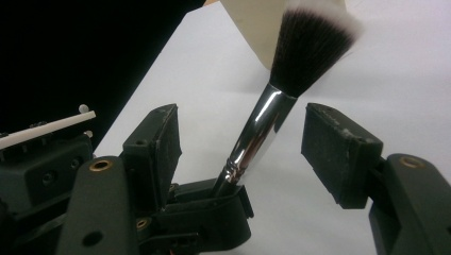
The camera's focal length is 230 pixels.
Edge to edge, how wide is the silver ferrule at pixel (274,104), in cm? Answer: 1.2 centimeters.
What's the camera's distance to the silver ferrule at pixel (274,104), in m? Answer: 0.097 meters.
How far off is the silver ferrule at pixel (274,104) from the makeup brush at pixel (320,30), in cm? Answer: 3.2 centimeters.
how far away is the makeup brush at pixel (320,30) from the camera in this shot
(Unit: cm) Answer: 7.9 centimeters.
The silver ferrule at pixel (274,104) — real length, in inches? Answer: 1.9 inches.
